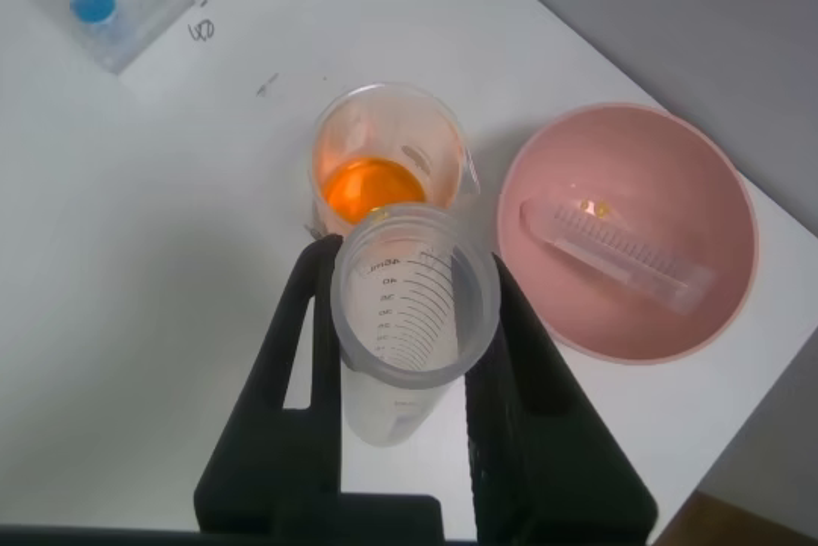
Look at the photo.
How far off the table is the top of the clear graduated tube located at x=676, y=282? 5.2 centimetres
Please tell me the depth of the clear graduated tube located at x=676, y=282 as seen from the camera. 30.4 centimetres
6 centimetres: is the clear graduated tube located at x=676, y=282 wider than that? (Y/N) N
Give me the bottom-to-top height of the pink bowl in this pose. 7.3 centimetres
